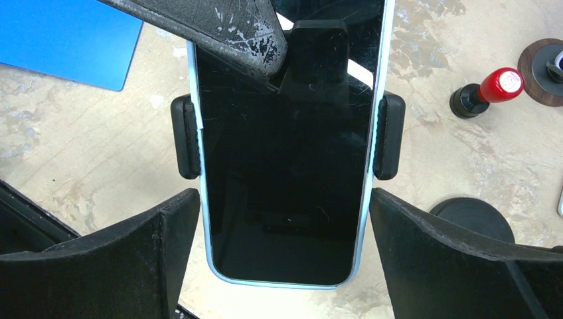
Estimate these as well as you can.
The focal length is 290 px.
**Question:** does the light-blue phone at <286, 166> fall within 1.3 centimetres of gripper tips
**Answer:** no

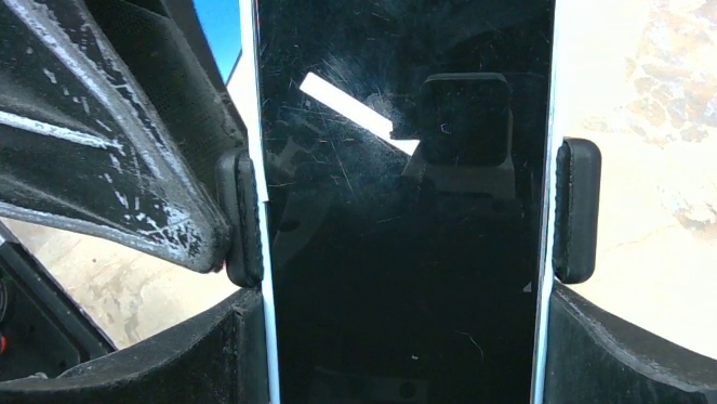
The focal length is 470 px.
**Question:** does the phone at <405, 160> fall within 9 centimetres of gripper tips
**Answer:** yes

